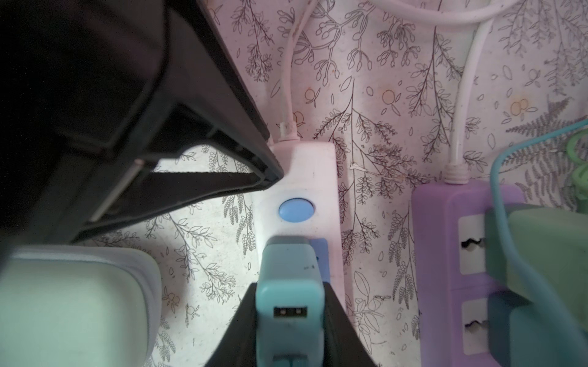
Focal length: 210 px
Taking its longest dimension, the round blue button @ (296, 209) measures about 20 mm.
Of the plug @ (289, 298) and the white power strip @ (302, 171), the one nearer the lens is the plug.
The span of the round blue button @ (296, 209) from edge to edge is 13 mm.
